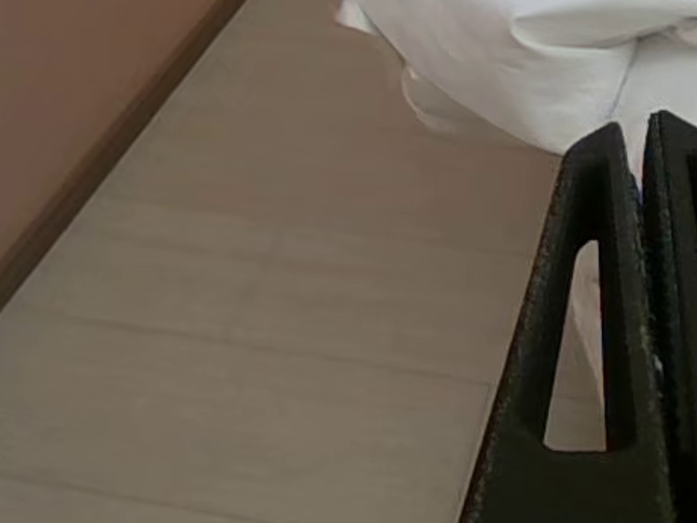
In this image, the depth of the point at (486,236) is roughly 1187 mm.
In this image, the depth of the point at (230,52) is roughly 1522 mm.
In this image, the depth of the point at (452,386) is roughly 1040 mm.
